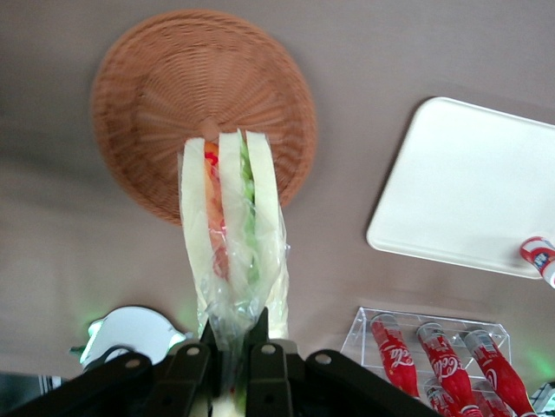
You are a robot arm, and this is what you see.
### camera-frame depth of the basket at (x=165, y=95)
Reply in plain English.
The basket at (x=165, y=95) lies at roughly 46.0 cm from the camera.

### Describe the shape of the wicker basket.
The wicker basket is round.

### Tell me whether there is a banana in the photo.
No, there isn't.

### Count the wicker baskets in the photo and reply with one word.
One

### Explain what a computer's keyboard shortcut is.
A keyboard shortcut is a key or combination of keys that quickly performs a command.

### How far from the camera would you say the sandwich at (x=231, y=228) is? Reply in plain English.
The depth of the sandwich at (x=231, y=228) is 14.9 cm.

